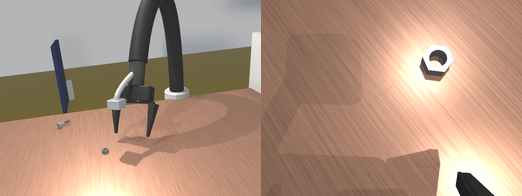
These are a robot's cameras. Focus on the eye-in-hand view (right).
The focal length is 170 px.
> How far away does the nut at <440, 53> sit from the point where this was shot?
(A) 462 mm
(B) 49 mm
(C) 104 mm
(D) 219 mm
C
> Find the depth of the surface at <500, 113>.
(A) 34 mm
(B) 99 mm
(C) 58 mm
(D) 168 mm
B
> Depth reading at the surface at <377, 192>?
(A) 148 mm
(B) 231 mm
(C) 95 mm
C
> Could you estimate how far the surface at <369, 78> is from the camera?
(A) 337 mm
(B) 109 mm
(C) 62 mm
(D) 191 mm
B
> Please report the distance between the lens and the surface at <411, 25>.
(A) 114 mm
(B) 58 mm
(C) 30 mm
(D) 15 mm
A
> Measure the surface at <411, 25> to the nut at <440, 53>, straight line.
(A) 49 mm
(B) 10 mm
(C) 17 mm
(D) 29 mm
D
> Estimate the camera's range to the surface at <292, 22>.
(A) 273 mm
(B) 121 mm
(C) 182 mm
B
> distance from camera to the surface at <278, 182>?
(A) 100 mm
(B) 151 mm
A
